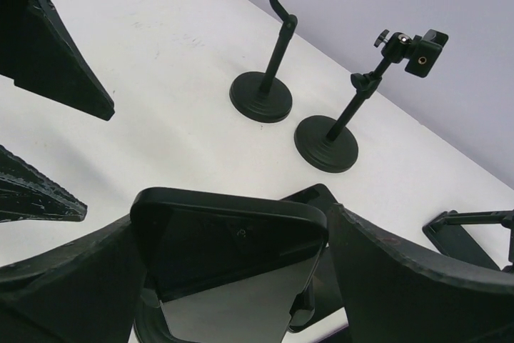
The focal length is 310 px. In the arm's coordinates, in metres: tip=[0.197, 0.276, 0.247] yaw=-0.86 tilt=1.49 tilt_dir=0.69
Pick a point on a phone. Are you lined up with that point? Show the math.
Phone: pixel (227, 243)
Spot straight below the gripper: (197, 309)
Gap right in the picture ≈ -0.010 m (measured in the arm's xy plane; from this camera angle, the point appears right of the landing spot)
Gap up in the picture ≈ -0.026 m (measured in the arm's xy plane; from this camera angle, the point appears above the landing spot)
Picture right, in the arm's axes = (cos(yaw), sin(yaw)) = (cos(-0.86), sin(-0.86)) = (0.652, -0.758)
Picture up, in the arm's axes = (-sin(yaw), cos(yaw)) = (0.758, 0.652)
Move = gap right * picture right + gap up * picture up = -0.010 * (0.652, -0.758) + (-0.026) * (0.758, 0.652) = (-0.026, -0.009) m
Target = tip + move = (0.197, 0.276) + (-0.026, -0.009) = (0.171, 0.267) m
Length of the move = sqrt((-0.026)^2 + (-0.009)^2) = 0.028 m
Lined up (within 0.02 m)? 0.028 >= 0.02, so no
